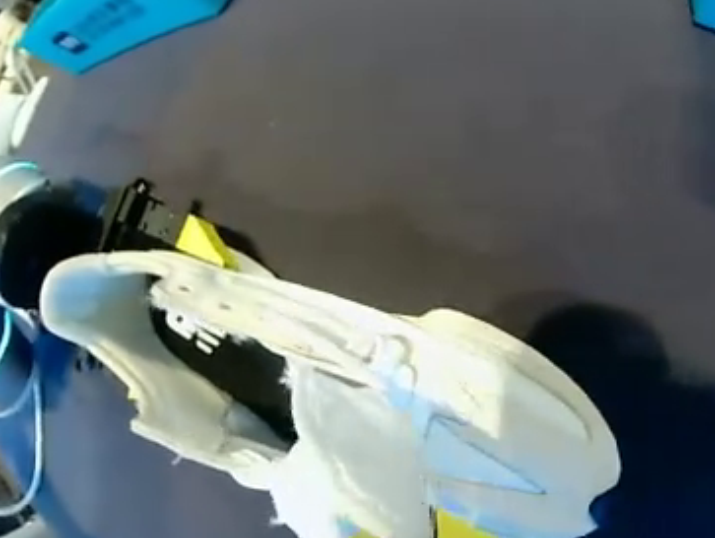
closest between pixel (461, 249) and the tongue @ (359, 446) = tongue @ (359, 446)
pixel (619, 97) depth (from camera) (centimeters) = 19.3
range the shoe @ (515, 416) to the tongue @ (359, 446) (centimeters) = 5.1
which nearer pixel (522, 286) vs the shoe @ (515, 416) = shoe @ (515, 416)
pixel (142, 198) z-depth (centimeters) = 24.4
